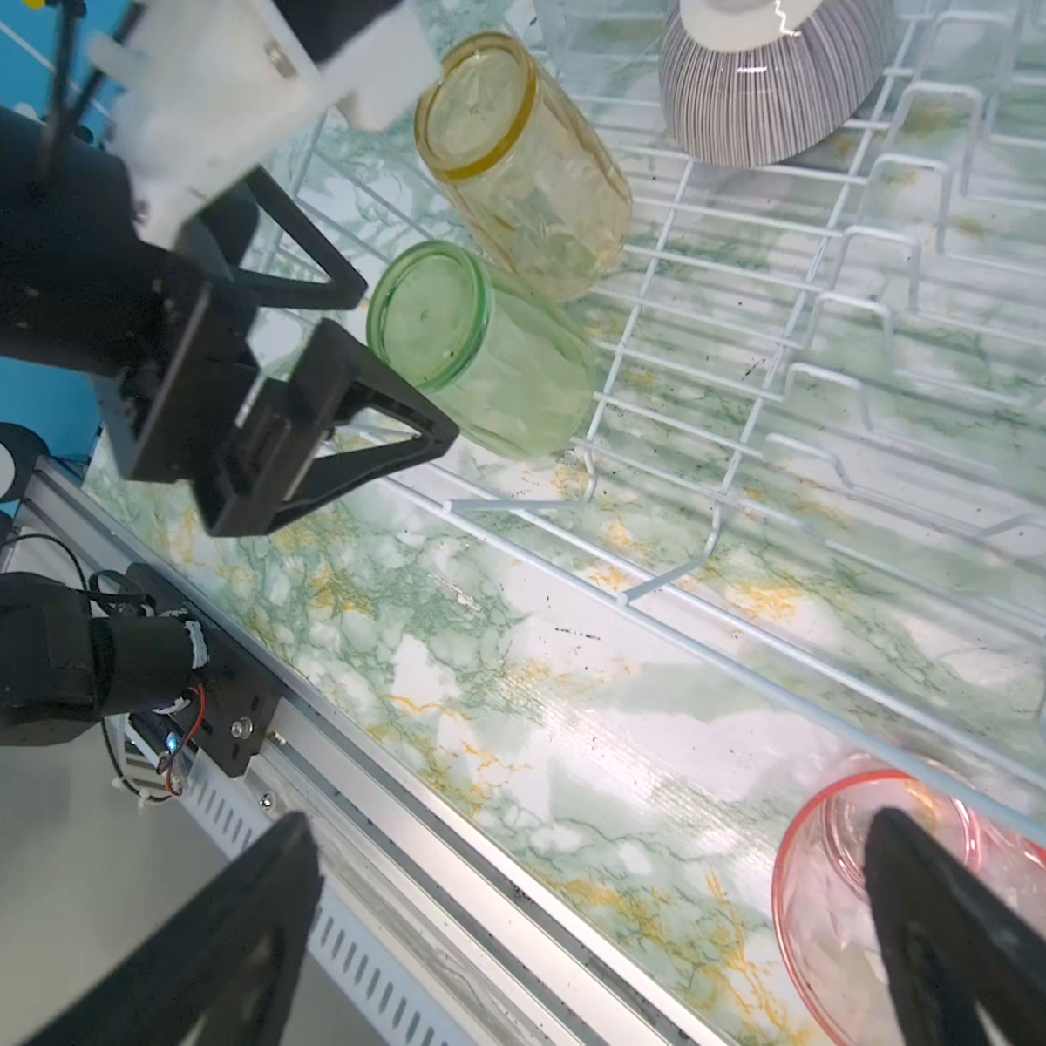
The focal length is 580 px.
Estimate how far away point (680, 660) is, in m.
0.299
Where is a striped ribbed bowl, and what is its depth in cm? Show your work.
Location: (753, 103)
Endpoints: (661, 90), (877, 78)
Size in the image = √((877 − 661)² + (90 − 78)²) = 216 px
True size ≈ 9.7 cm
Distance = focal length × true size ÷ size in the image = 580 × 9.7 ÷ 216 = 26.0 cm
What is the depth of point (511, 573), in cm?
34.8
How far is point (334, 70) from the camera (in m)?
0.147
